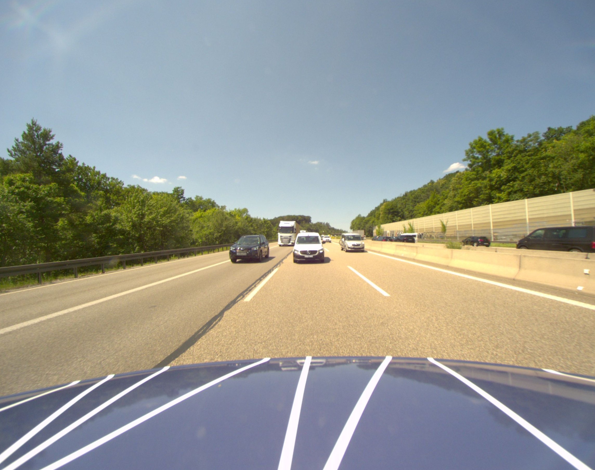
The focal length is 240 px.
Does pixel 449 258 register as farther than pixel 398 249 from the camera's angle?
No

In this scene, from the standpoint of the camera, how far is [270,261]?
1599 centimetres

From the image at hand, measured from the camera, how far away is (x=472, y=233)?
124 ft

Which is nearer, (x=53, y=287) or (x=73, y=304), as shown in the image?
(x=73, y=304)

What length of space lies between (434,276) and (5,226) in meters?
21.4

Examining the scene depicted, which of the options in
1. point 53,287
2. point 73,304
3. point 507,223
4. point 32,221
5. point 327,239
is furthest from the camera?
point 327,239

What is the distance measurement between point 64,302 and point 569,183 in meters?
52.8

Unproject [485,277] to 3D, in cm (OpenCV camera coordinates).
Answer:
(678, 154, 815)

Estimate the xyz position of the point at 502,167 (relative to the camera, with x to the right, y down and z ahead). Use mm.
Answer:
(32216, -10519, 35744)

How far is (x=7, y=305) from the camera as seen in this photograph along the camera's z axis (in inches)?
266

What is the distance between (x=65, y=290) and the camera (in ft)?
27.5

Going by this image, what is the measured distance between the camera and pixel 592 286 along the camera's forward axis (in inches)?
112

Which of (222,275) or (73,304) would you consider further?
(222,275)

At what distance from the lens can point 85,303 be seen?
21.8 ft

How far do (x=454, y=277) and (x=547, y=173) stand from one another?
1656 inches

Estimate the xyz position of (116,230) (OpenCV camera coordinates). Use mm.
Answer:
(-15629, -375, 21449)

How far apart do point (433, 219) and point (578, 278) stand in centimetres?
5357

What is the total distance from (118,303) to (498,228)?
42933 mm

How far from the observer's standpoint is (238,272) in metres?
11.3

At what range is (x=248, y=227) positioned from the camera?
66.9 metres

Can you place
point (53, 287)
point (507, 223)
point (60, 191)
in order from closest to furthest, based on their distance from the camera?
1. point (53, 287)
2. point (60, 191)
3. point (507, 223)

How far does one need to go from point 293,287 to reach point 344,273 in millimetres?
3329

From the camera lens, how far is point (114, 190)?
45.0 meters
